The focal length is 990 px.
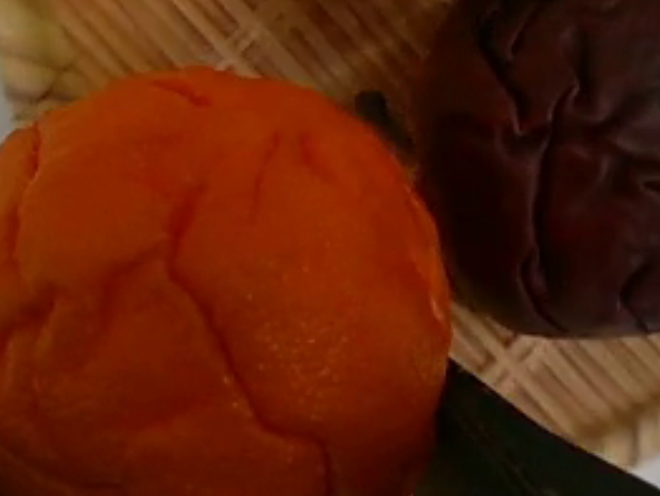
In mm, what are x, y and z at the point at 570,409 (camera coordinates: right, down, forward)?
(44, 30, 185)

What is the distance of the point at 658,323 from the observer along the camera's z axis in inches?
5.50

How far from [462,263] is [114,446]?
0.215 feet

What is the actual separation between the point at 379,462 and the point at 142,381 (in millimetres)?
28

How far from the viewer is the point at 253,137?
0.350 ft

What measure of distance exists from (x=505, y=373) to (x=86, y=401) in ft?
0.337

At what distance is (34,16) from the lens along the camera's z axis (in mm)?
151

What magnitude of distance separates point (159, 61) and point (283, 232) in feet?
0.238

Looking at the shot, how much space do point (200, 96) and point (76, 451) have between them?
4.1cm

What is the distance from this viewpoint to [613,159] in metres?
0.131

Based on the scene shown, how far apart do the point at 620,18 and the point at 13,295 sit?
0.083 m

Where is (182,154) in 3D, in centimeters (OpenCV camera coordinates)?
(-1.6, -1.0, 10.4)

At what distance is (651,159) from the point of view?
130mm

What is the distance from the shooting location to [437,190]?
0.483ft

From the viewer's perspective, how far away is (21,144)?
0.369 ft

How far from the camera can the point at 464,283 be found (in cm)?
15.1

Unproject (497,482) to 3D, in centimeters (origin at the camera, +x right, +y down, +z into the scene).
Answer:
(1.6, 2.3, 9.8)

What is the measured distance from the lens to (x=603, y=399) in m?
0.185
